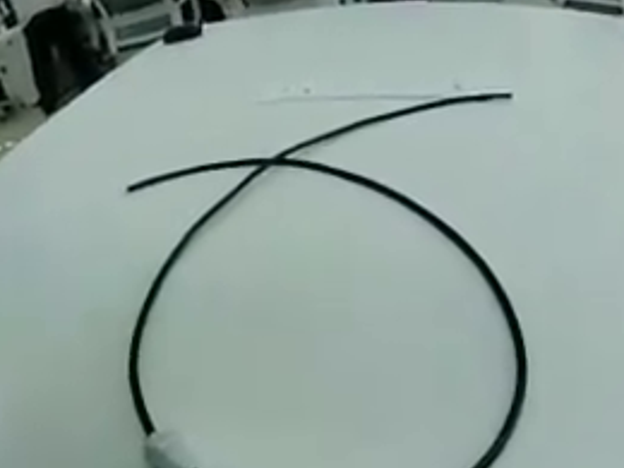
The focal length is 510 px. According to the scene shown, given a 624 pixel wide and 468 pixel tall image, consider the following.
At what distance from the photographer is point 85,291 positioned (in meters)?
0.385

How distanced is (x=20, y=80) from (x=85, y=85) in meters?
0.864

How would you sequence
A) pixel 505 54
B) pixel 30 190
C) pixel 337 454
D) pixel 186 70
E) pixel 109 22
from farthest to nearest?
pixel 109 22 > pixel 186 70 > pixel 505 54 > pixel 30 190 > pixel 337 454

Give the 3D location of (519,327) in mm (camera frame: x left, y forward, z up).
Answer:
(-128, 286, -50)

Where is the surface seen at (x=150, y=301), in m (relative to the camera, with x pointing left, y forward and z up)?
(0.118, 0.354, -0.048)

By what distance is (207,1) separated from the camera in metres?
3.145

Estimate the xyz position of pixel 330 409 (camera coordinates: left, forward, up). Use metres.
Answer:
(-0.012, 0.262, -0.093)

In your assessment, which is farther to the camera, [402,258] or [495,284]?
[402,258]

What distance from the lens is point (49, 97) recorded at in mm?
3505

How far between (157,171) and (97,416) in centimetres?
32.0

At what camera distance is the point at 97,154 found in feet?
2.060

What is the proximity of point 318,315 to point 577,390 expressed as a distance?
0.553 feet

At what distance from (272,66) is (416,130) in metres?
0.347

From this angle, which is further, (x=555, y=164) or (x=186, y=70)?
(x=186, y=70)

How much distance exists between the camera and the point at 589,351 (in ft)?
0.875

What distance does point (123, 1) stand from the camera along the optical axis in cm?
259.3

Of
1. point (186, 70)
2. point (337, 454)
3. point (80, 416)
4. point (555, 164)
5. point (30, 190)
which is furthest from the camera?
point (186, 70)

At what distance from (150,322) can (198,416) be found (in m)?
0.097

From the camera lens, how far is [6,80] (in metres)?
3.716

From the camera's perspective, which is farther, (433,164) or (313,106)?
(313,106)

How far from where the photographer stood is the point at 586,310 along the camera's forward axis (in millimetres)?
293

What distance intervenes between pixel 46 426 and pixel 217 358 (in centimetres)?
12.2

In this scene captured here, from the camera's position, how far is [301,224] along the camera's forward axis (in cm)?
40.9
